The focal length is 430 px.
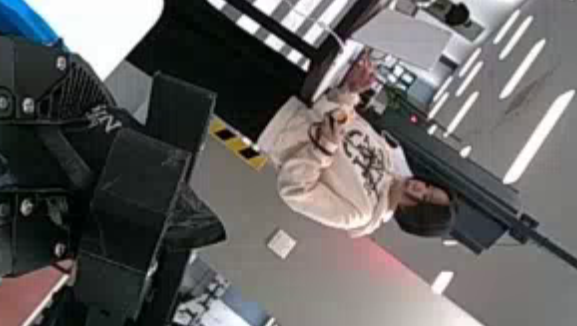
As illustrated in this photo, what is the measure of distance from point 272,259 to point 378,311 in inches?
25.37

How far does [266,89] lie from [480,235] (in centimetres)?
107.2

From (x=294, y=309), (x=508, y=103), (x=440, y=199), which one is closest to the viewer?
(x=440, y=199)

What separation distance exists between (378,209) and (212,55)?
2.856 ft

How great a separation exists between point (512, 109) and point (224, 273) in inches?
189.71

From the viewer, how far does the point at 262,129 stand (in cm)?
162.6

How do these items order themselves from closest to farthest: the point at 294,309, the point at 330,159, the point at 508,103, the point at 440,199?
the point at 330,159
the point at 440,199
the point at 294,309
the point at 508,103

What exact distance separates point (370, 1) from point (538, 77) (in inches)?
215.00

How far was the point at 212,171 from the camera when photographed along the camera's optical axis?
262.4 cm

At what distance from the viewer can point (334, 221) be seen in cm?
156.7

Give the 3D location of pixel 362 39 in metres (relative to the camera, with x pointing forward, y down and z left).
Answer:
(1.280, -0.362, -0.213)

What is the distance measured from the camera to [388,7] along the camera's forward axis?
1.53m

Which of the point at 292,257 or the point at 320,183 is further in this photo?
the point at 292,257

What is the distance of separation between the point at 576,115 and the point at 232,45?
3855mm

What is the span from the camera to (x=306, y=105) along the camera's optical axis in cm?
156.6

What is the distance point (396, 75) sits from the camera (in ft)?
32.37

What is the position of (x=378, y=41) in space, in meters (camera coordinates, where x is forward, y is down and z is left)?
(1.279, -0.355, -0.258)

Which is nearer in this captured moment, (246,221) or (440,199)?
(440,199)

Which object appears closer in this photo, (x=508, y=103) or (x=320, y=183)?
(x=320, y=183)

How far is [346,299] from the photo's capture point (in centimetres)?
245.4

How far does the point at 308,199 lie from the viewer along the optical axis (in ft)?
5.04

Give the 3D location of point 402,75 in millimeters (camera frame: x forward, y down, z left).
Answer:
(9839, -1961, -2506)

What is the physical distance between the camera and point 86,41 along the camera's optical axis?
0.59 metres
